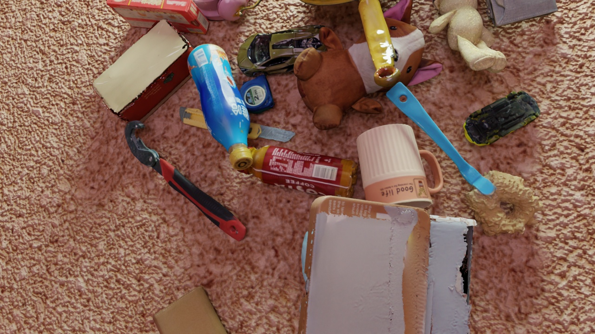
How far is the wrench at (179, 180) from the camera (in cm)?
66.9
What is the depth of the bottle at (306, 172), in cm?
61.6
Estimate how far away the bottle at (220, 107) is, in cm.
63.4
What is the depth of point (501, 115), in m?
0.563
